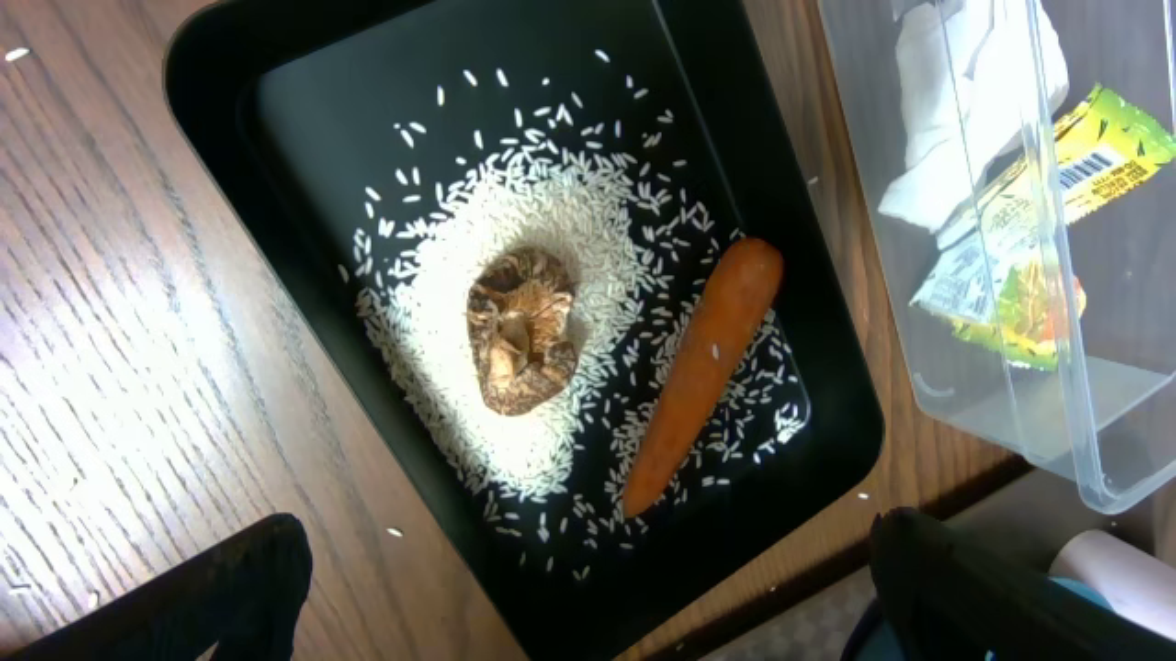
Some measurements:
- the carrot real-world length: 133 millimeters
- the carrot_width: 24 millimeters
- the black tray depth: 246 millimeters
- the carrot z-depth: 251 millimeters
